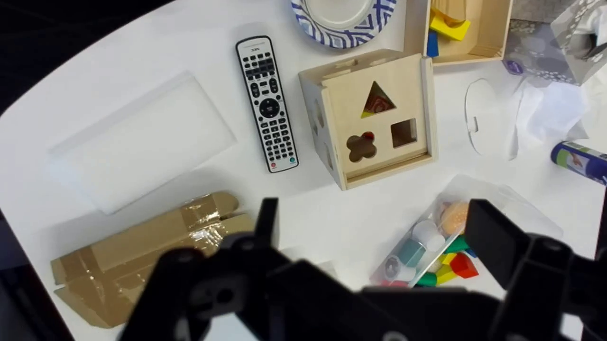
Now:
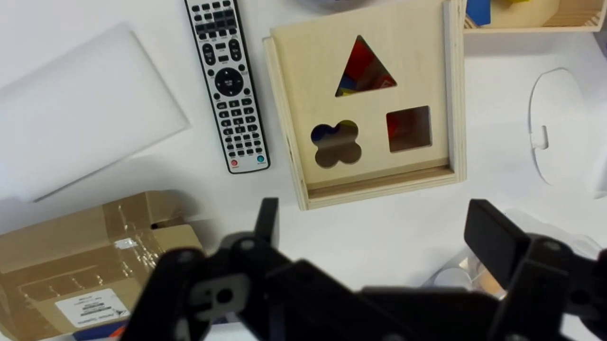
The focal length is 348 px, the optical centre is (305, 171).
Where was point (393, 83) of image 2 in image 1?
[393, 106]
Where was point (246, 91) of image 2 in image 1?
[282, 113]
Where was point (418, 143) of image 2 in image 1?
[408, 140]
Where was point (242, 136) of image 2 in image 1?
[279, 145]
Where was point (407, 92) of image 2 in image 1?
[402, 111]
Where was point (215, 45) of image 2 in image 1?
[259, 83]
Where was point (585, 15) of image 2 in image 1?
[493, 49]
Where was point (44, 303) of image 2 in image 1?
[133, 290]
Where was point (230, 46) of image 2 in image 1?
[270, 83]
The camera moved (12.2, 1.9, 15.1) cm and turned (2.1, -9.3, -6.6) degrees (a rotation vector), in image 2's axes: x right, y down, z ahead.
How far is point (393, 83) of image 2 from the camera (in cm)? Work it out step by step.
In image 1: (393, 106)
Lens distortion: small
With the camera's turn undone = (393, 106) rotated by (-2.1, 9.3, 6.6) degrees = (462, 130)
Disparity in x = 462 − 393 = 69 px
Pixels from centre = 462 − 305 = 157 px
Depth = (focal length × move right − pixels from centre × move ahead) / disparity = (348 × 12.2 − 157 × 15.1) / 69 = (4245.6 − 2370.7) / 69 = 1874.9 / 69 = 27.2 cm
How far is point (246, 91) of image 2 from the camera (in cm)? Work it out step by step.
In image 1: (282, 113)
Lens distortion: small
With the camera's turn undone = (282, 113) rotated by (-2.1, 9.3, 6.6) degrees = (345, 127)
Disparity in x = 345 − 246 = 99 px
Pixels from centre = 345 − 305 = 40 px
Depth = (focal length × move right − pixels from centre × move ahead) / disparity = (348 × 12.2 − 40 × 15.1) / 99 = (4245.6 − 604) / 99 = 3641.6 / 99 = 36.8 cm
